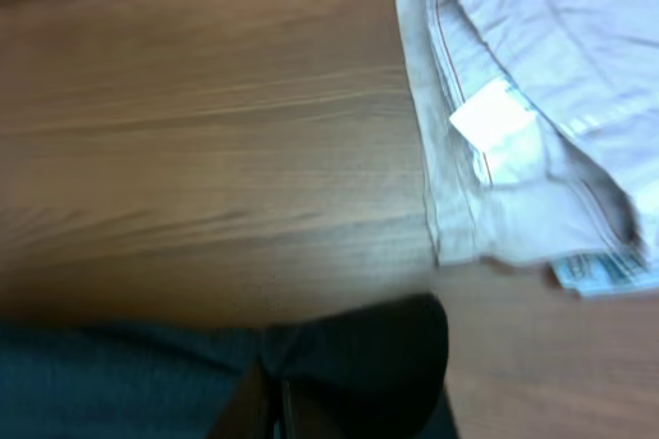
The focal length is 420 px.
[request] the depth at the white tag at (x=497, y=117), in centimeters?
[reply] 25.5cm.
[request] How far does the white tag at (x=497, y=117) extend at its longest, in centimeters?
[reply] 6.3cm.
